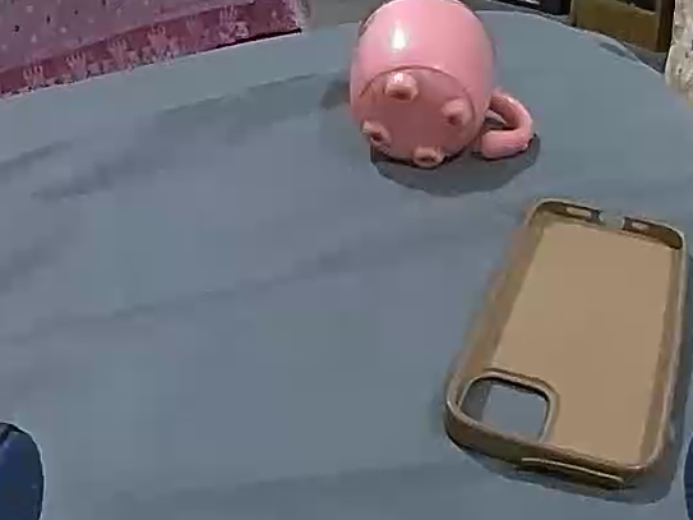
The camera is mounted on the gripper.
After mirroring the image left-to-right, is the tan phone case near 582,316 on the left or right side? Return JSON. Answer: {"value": "left"}
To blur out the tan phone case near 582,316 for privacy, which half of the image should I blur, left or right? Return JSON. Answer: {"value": "right"}
